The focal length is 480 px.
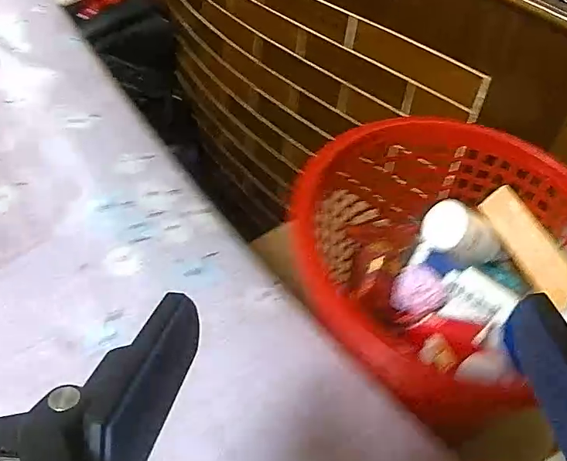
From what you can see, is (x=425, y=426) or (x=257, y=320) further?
(x=257, y=320)

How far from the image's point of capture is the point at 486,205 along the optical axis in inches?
11.36

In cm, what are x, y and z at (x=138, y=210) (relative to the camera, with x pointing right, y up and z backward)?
(-8.6, 1.0, -27.4)

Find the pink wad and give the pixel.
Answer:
(412, 291)

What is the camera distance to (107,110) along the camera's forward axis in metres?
0.34

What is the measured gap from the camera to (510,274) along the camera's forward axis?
0.865 feet

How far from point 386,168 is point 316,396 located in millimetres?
163

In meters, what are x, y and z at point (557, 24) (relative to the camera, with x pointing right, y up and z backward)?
(0.277, 0.208, -0.394)

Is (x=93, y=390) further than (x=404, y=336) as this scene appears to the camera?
No

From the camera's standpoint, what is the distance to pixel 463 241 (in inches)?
10.51

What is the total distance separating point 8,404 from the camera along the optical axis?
0.19 meters

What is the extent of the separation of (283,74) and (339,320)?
2.069 ft

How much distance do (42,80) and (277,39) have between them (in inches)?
17.80

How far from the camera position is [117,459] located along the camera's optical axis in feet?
0.24

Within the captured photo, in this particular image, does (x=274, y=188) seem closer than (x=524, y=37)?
No

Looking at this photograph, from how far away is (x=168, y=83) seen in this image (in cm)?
103.6

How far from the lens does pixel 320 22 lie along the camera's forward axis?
0.64 metres

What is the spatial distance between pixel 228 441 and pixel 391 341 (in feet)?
0.27
